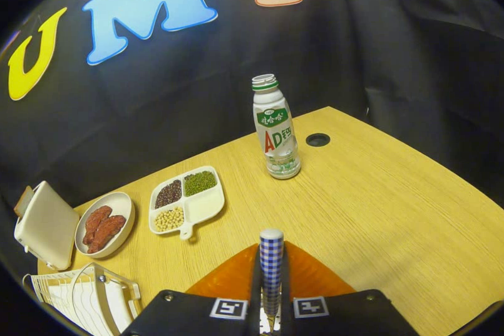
What's the depth of the small white tray at (203, 204) in this frame? Use m. Round it.
approx. 0.32m

Grasp planning: width of the small bottle at (270, 105)? Use m. Round it.
approx. 0.05m

Please compute the straight-line distance between the small white tray at (203, 204) and the small bottle at (270, 105). Use m. Round it.
approx. 0.21m

Tell me the distance from the viewpoint to the small bottle at (270, 105). Use m. Round it.
approx. 0.27m

